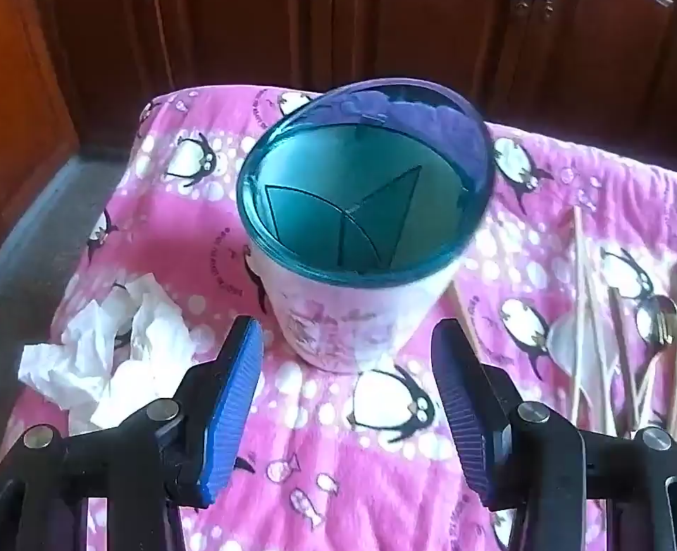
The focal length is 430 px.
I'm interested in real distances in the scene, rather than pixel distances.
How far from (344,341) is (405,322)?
0.032 meters

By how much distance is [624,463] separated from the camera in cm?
6.8

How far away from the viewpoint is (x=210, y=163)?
0.340 meters

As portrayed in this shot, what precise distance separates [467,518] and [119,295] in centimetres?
25.8

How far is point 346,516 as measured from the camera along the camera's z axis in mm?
210

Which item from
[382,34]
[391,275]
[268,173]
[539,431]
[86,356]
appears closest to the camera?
[539,431]

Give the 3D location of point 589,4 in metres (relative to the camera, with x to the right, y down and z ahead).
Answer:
(0.496, -0.514, 0.622)

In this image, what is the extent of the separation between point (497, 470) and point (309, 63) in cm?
92.7

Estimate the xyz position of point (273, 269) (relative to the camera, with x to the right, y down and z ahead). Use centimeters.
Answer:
(-2.8, -0.3, 18.4)

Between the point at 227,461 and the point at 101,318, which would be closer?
the point at 227,461

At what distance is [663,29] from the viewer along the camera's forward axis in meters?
0.605

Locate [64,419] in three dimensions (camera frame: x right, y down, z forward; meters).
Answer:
(-0.175, 0.097, 0.229)

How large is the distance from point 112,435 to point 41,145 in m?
1.248

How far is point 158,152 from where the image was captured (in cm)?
36.1

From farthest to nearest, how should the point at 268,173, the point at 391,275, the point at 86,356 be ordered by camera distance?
the point at 86,356 > the point at 268,173 > the point at 391,275

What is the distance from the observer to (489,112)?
2.873 ft

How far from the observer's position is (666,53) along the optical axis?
2.112 ft

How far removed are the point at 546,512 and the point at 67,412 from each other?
274mm

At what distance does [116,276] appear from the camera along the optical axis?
0.980 feet

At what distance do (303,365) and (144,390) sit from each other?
9.9 cm

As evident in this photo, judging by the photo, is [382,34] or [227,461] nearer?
[227,461]

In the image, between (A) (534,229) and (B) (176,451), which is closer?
(B) (176,451)

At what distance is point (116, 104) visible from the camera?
100.2 cm
